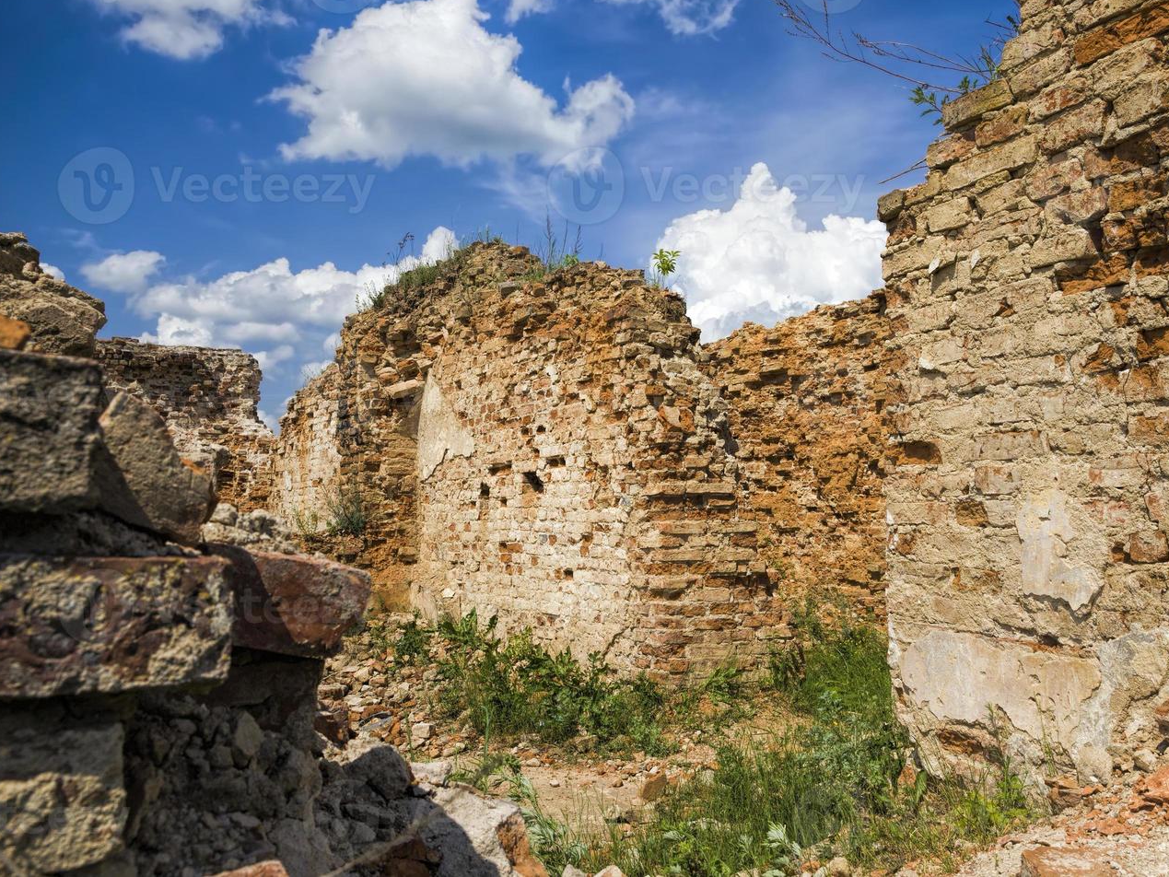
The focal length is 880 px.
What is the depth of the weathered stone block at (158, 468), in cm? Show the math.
Endpoints: (100, 416), (200, 536)
True size ≈ 35.7 cm
Size in pixels = √((200 - 100)² + (536 - 416)²) = 156 px
Depth = focal length × true size / size in pixels = 880 × 35.7 / 156 = 201.4 cm
